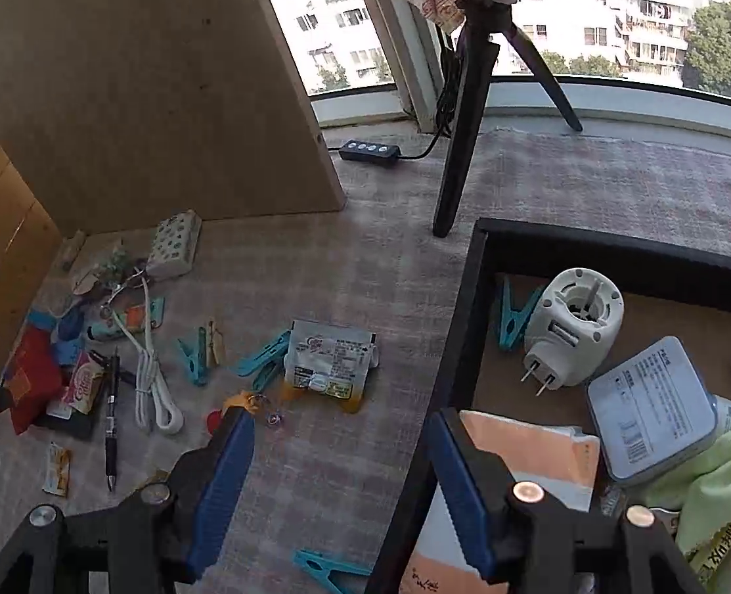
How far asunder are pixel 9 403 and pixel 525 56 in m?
0.51

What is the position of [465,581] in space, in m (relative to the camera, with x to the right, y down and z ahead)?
(0.051, 0.137, 0.157)

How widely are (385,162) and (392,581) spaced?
0.34m

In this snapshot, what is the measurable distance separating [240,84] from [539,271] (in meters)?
0.28

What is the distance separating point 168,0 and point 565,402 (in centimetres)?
41.7

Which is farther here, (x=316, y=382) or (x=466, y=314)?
(x=316, y=382)

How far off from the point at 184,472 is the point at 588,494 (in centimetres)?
18.3

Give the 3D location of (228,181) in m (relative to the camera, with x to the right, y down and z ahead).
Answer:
(-0.137, -0.118, 0.379)

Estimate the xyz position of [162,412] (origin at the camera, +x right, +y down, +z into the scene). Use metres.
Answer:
(-0.175, 0.100, 0.309)

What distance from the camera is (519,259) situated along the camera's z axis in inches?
10.62

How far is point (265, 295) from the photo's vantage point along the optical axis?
353 mm

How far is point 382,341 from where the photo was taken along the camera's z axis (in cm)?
29.5

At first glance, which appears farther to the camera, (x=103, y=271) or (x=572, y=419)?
(x=103, y=271)

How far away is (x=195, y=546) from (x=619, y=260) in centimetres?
27.1

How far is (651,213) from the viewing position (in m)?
0.27

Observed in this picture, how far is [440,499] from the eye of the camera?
0.19 m

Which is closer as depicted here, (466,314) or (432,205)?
(466,314)

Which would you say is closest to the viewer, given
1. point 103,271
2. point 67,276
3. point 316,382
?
point 316,382

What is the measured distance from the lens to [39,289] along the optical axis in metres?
0.54

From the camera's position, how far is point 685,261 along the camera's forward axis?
0.20m

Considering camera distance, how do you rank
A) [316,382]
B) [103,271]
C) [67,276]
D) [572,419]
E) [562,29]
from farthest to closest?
1. [67,276]
2. [103,271]
3. [562,29]
4. [316,382]
5. [572,419]

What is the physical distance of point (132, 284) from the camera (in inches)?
15.64

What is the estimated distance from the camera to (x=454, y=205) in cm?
30.8
